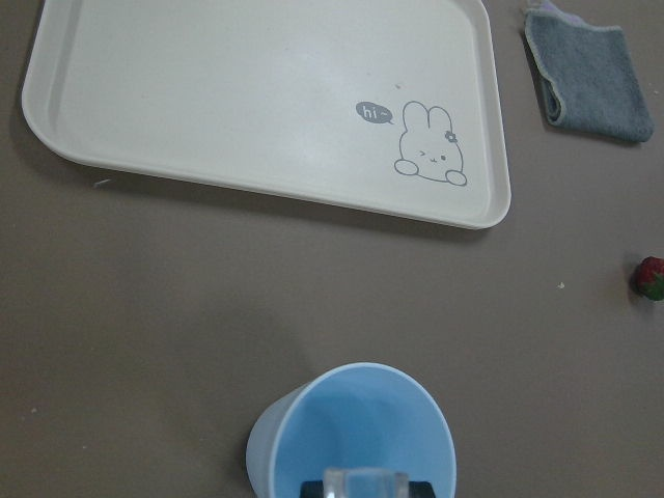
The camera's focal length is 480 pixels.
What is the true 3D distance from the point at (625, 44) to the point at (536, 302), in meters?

around 0.306 m

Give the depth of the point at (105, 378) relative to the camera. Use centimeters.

around 22.7 cm

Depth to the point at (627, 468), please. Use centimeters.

around 33.1 cm

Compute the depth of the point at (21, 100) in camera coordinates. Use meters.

around 0.249 m

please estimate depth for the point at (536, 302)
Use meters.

around 0.344 m

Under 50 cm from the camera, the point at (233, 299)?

yes

